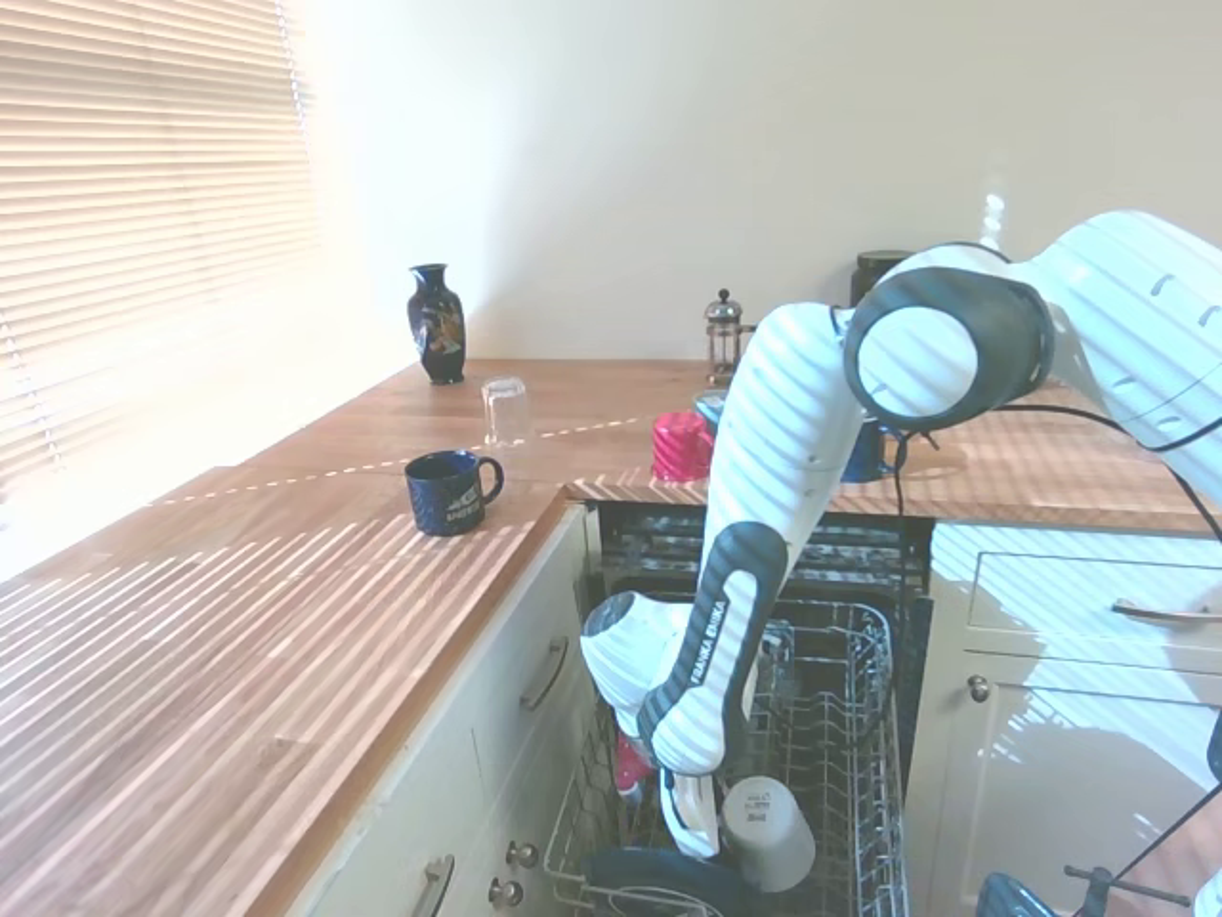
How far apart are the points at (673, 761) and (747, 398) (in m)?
0.329
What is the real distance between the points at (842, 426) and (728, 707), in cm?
25.6
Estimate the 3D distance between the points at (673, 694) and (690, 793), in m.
0.167
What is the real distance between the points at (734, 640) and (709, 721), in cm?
7.9
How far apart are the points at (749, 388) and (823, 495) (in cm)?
10.9
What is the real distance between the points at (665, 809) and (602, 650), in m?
0.170
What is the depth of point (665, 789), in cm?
75.0
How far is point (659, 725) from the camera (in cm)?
66.8
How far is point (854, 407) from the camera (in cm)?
59.7
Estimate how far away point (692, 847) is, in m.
0.760
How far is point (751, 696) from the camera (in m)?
0.698
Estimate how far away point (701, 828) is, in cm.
75.5
